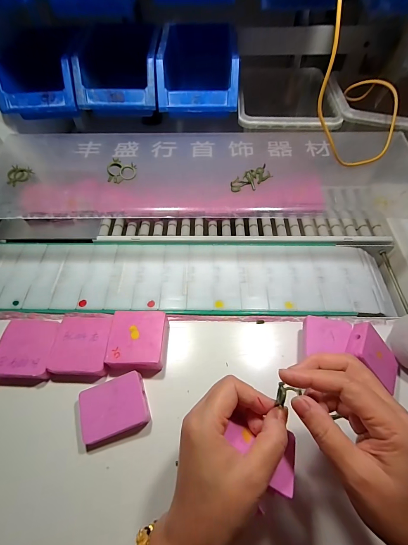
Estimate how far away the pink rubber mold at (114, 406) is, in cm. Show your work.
Edge pixels: (80, 423), (147, 398)
Physical span: about 8.0 cm
Apparent span = sqrt((147 - 80)^2 + (423 - 398)^2) = 72 px
Focal length: about 270 px
Depth = focal length * physical span / apparent span = 270 * 8.0 / 72 = 30.0 cm
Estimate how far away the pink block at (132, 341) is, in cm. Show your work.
Edge pixels: (107, 342), (167, 342)
Physical span: about 7.5 cm
Apparent span = 167 - 107 = 60 px
Depth = focal length * physical span / apparent span = 270 * 7.5 / 60 = 33.8 cm
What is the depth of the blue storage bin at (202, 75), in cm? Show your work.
Edge pixels: (197, 24), (197, 114)
Physical span: about 15.0 cm
Apparent span = 114 - 24 = 90 px
Depth = focal length * physical span / apparent span = 270 * 15.0 / 90 = 45.0 cm
